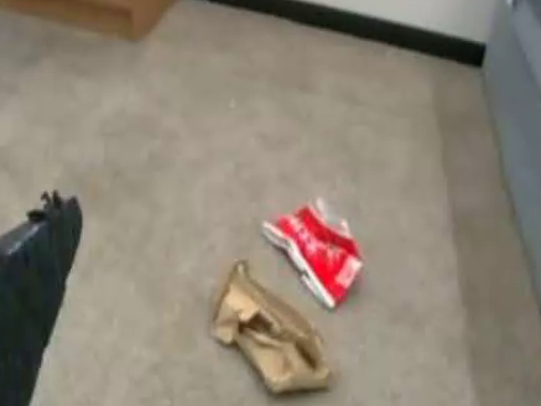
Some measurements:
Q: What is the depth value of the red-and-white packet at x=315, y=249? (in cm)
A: 86.9
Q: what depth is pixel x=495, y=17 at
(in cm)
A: 146.0
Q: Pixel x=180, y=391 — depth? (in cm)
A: 68.1
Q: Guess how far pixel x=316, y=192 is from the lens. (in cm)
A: 103.6
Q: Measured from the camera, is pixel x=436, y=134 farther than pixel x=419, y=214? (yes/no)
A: Yes.
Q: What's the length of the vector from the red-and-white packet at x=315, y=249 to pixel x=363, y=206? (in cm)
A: 19.0
